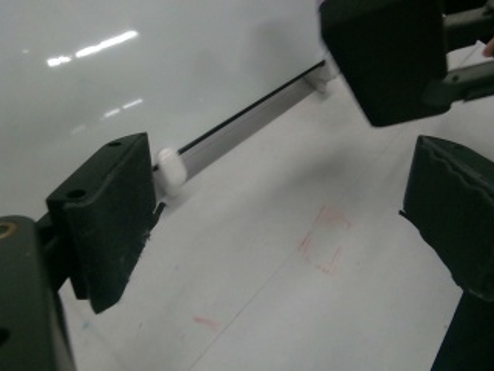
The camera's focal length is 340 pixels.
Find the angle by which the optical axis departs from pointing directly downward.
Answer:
34 deg
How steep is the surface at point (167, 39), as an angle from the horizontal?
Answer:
50 deg
